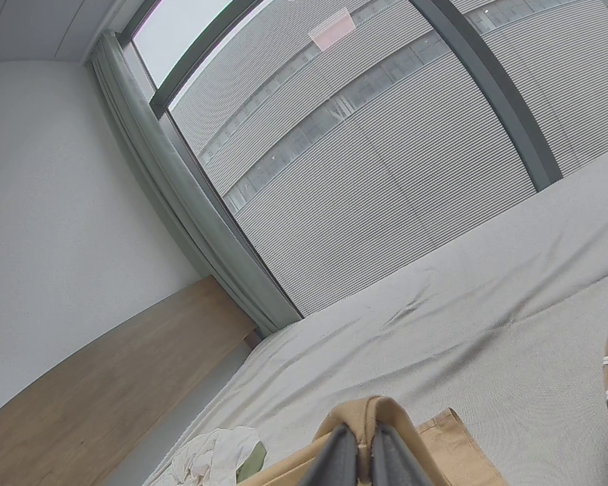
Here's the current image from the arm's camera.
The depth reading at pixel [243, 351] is 52.7 in.
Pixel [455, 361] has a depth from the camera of 11.7 in.
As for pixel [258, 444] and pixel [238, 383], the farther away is pixel [238, 383].
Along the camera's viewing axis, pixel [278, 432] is 17.2 in out.
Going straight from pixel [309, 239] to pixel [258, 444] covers 38.4 in.
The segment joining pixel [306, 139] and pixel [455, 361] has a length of 45.7 in.
